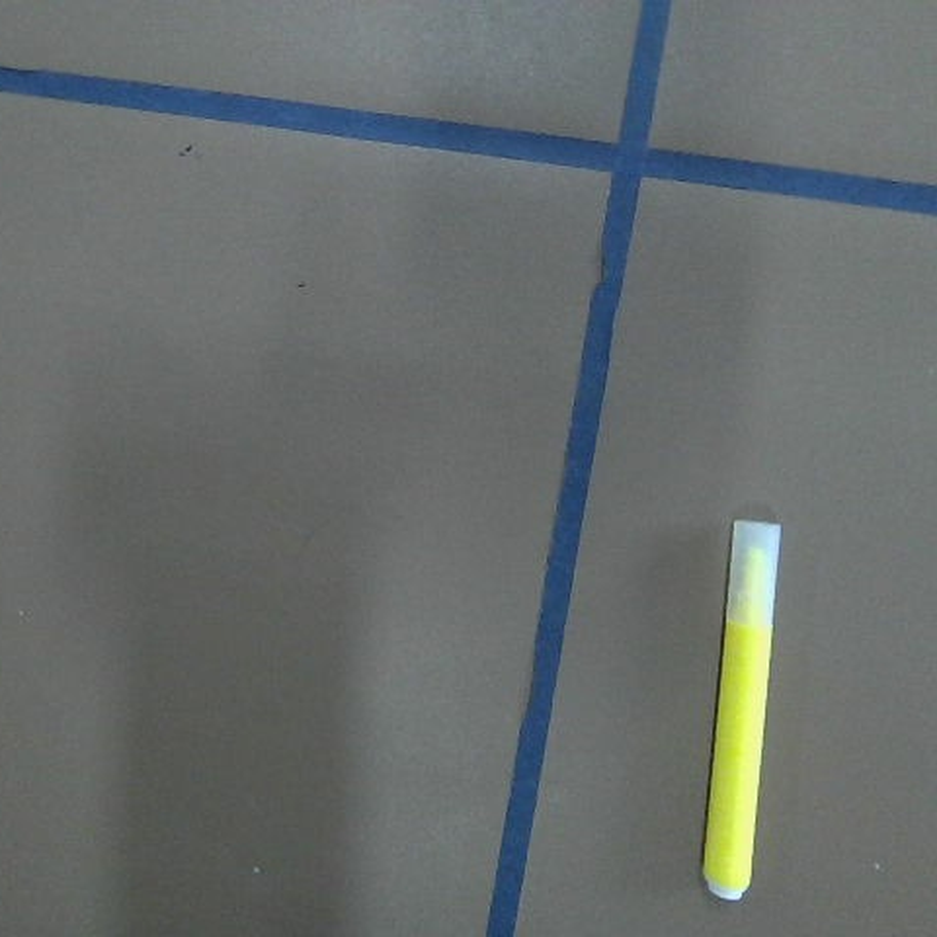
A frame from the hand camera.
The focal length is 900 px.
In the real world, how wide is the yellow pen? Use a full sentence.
The width of the yellow pen is 1.8 cm.
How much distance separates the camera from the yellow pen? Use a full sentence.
In camera coordinates, the yellow pen has a depth of 32.0 cm.
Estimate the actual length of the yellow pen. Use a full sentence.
Tip to tip, the yellow pen measures about 13.7 cm.
